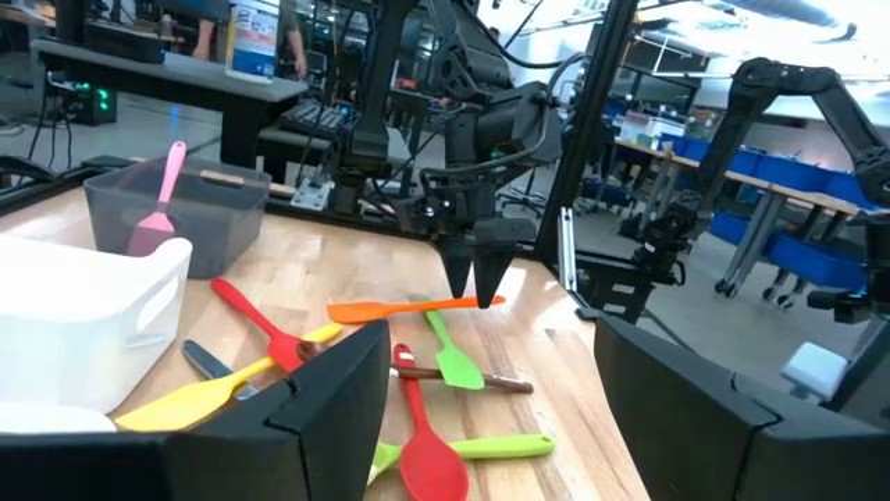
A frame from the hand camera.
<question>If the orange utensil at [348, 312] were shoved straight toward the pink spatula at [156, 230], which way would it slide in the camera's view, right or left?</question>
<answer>left</answer>
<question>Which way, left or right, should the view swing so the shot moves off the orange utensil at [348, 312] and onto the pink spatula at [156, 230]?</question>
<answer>left</answer>
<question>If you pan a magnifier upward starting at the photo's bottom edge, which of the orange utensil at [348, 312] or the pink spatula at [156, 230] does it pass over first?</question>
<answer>the orange utensil</answer>
